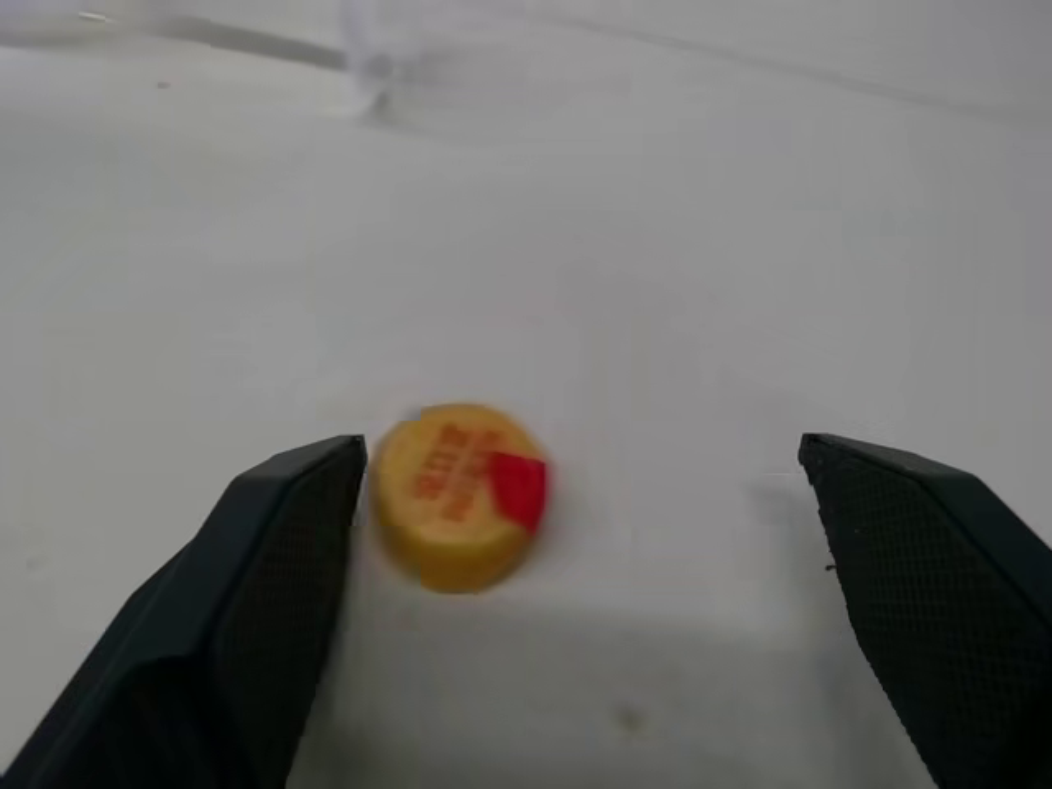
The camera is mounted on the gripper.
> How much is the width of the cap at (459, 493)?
~2.7 cm
